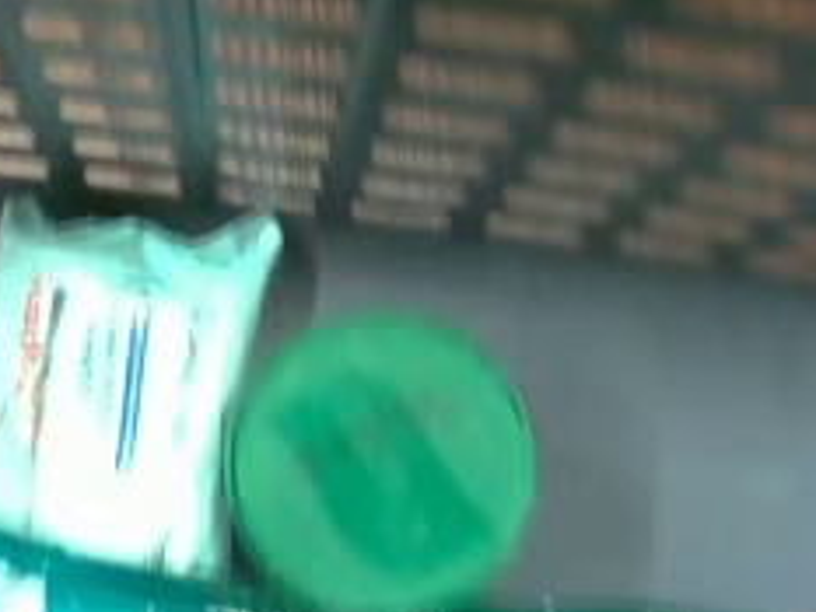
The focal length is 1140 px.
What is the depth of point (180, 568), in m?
0.29
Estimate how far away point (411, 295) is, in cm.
32.7
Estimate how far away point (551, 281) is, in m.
0.33
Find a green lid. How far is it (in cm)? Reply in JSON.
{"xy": [379, 438], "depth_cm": 23.8}
